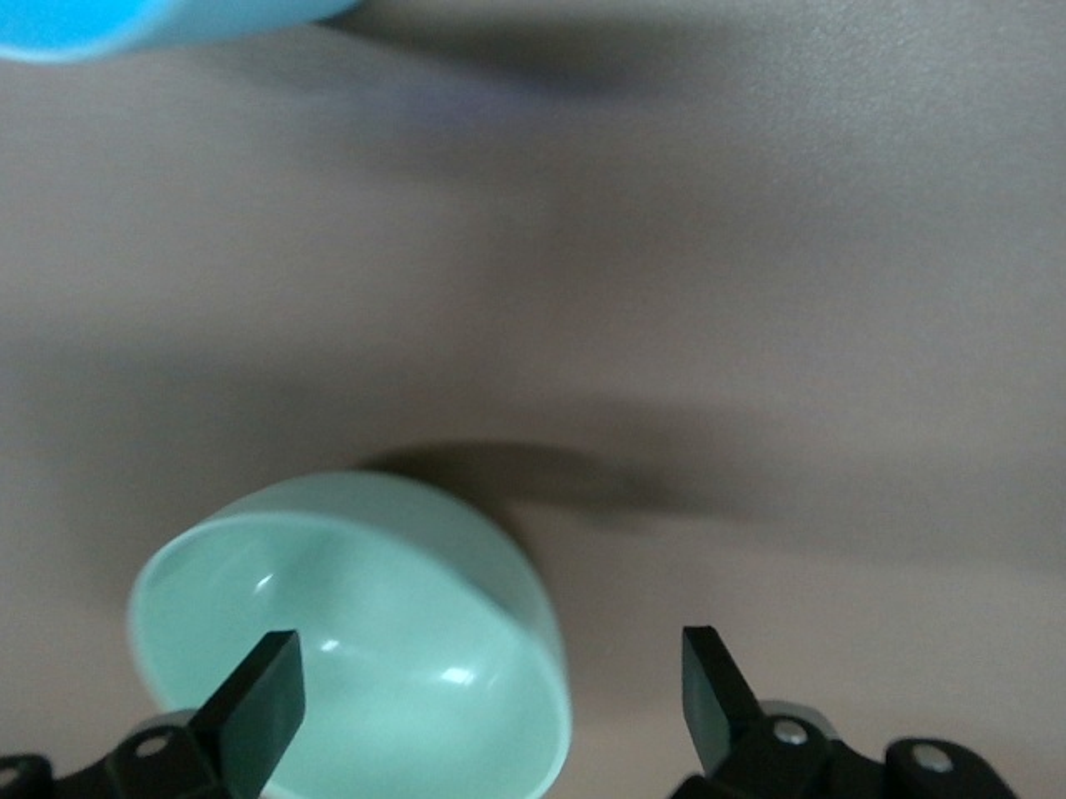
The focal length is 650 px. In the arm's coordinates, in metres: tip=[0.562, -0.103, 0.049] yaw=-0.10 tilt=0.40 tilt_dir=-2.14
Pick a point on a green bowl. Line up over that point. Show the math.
Green bowl: pixel (435, 665)
Spot straight below the gripper: (502, 609)
Offset right in the image: about -0.035 m
Offset up in the image: about -0.064 m
Image right, in the arm's axes = (cos(yaw), sin(yaw)) = (cos(-0.10), sin(-0.10)) = (0.995, -0.100)
Image up, in the arm's axes = (-sin(yaw), cos(yaw)) = (0.100, 0.995)
Move = offset right * image right + offset up * image up = -0.035 * (0.995, -0.100) + (-0.064) * (0.100, 0.995) = (-0.041, -0.060) m
Target = tip + move = (0.562, -0.103) + (-0.041, -0.060) = (0.521, -0.163) m
Distance to move = sqrt((-0.041)^2 + (-0.060)^2) = 0.073 m
Lined up before the move (within 0.02 m)? 0.073 >= 0.02, so no
